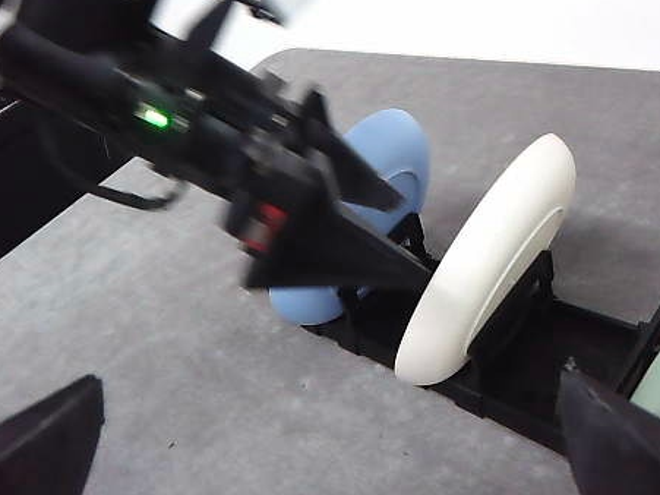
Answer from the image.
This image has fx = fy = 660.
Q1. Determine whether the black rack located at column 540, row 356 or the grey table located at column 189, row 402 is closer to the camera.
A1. The black rack

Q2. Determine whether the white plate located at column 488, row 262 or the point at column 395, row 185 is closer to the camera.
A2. The white plate located at column 488, row 262

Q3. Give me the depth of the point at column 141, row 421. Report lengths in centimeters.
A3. 60.0cm

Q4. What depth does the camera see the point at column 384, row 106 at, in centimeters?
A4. 88.4cm

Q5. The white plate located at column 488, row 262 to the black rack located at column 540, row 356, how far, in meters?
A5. 0.168m

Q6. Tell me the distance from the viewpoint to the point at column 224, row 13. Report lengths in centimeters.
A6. 31.7cm

